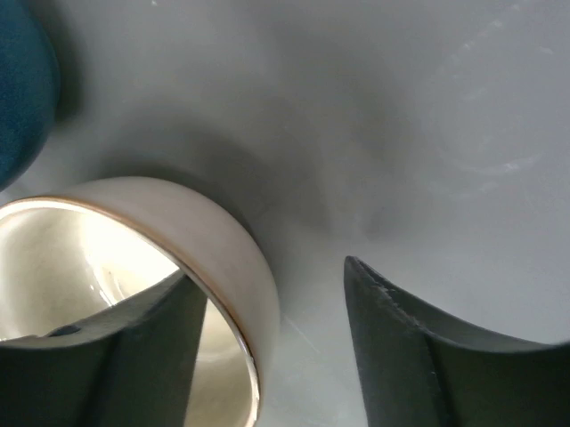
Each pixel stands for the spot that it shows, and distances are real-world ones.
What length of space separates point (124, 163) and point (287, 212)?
0.298 ft

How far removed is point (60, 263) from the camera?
179 millimetres

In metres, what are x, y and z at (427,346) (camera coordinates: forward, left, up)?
(0.067, -0.028, -0.025)

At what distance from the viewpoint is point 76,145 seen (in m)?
0.187

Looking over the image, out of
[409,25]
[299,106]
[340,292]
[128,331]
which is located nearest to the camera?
[128,331]

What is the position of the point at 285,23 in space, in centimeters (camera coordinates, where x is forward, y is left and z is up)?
(13.3, 0.0, 7.4)

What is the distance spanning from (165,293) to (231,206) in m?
0.078

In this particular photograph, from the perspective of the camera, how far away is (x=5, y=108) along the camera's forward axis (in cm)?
12.1

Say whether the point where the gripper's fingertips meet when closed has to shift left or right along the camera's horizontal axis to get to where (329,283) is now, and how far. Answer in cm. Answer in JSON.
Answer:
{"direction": "right", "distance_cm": 2.6}

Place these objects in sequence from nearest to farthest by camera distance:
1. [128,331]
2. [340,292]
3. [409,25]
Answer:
[128,331], [409,25], [340,292]

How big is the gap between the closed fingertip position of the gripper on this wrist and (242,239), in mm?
18

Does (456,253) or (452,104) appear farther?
(456,253)

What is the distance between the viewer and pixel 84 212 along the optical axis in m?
0.117

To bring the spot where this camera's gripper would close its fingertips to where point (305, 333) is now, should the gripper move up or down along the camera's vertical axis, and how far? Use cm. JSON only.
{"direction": "down", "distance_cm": 4.4}

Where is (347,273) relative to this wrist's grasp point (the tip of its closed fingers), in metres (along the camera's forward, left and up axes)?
(-0.004, -0.030, -0.003)

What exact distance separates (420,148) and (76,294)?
18.8 centimetres

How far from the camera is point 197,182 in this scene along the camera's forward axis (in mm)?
174

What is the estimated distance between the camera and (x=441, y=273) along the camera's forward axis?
0.506 ft

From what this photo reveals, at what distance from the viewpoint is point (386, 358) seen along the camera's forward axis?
0.302 feet

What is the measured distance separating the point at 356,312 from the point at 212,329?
10.5 cm

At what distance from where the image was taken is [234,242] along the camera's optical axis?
0.144 meters

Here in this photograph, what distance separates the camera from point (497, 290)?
150 millimetres

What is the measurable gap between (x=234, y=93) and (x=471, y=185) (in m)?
0.104

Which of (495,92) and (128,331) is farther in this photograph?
(495,92)

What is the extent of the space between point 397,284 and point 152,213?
0.112 m

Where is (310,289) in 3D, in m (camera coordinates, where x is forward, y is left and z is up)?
(0.179, -0.013, -0.037)
